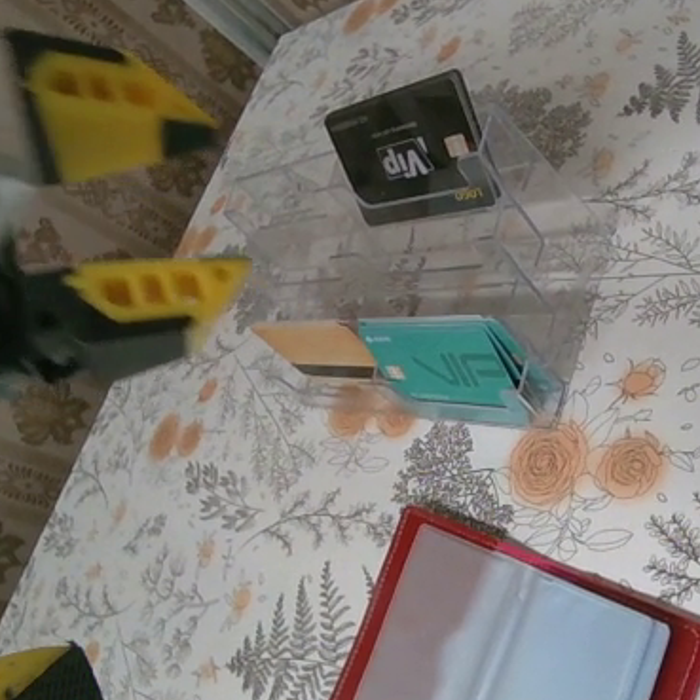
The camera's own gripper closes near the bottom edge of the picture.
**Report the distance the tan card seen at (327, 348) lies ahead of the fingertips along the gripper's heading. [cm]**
31

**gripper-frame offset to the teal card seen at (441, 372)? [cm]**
1 left; 7 down; 26 forward

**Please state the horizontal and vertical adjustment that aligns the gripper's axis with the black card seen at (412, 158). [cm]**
2 left; 3 up

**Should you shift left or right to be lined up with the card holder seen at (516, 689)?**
right

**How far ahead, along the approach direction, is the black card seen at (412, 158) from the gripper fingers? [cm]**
27

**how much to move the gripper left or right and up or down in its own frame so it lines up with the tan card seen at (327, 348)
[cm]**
7 left; 8 down

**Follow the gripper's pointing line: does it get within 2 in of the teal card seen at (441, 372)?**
no

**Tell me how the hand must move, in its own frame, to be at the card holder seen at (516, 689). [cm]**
2 right; 15 down; 14 forward

